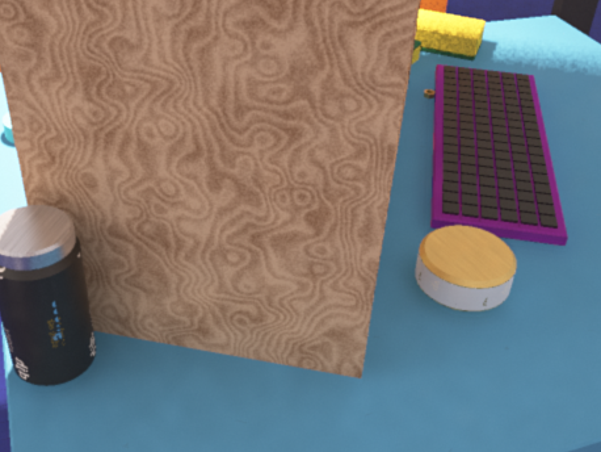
the keyboard at (492, 157) camera depth: 834 millimeters
3D distance between the keyboard at (492, 157) and the can at (465, 268): 226 millimeters
distance camera to the jar at (41, 293): 509 millimeters
the can at (465, 268) camera range: 650 millimeters
